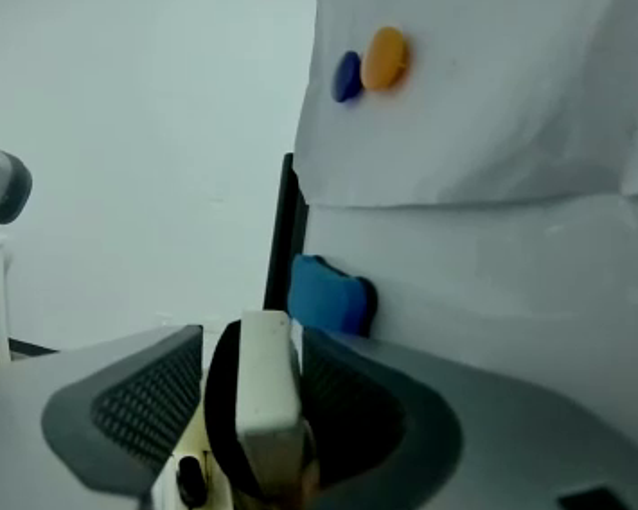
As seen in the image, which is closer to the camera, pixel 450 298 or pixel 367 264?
pixel 450 298

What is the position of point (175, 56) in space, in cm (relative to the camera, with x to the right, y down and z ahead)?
(-69.4, -100.4, 100.7)

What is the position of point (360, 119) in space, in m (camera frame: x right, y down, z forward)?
(0.024, -0.068, 0.130)

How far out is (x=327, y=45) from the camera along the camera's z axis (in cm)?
15.9

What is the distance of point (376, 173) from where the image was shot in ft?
0.383

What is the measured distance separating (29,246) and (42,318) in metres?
0.408

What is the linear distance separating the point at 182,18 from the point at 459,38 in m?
1.635

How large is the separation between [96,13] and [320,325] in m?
1.817

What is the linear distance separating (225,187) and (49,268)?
1051 mm

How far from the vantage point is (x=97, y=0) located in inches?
28.52

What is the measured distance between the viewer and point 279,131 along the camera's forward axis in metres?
1.327

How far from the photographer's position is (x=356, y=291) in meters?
0.121

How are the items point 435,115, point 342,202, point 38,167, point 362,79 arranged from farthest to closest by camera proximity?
point 38,167
point 342,202
point 362,79
point 435,115

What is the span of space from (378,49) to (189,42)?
4.953 feet

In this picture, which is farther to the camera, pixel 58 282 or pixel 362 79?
pixel 58 282

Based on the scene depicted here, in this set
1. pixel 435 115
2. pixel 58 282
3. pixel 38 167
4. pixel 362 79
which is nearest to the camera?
pixel 435 115

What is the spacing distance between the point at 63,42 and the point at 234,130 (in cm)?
110.6

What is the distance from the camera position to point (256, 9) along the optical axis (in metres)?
1.106

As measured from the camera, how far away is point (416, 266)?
3.92 inches

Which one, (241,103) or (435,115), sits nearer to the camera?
(435,115)

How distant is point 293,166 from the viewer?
18.7cm

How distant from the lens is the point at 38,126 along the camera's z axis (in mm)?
797

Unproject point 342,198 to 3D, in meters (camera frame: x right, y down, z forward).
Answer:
(0.013, -0.029, 0.143)
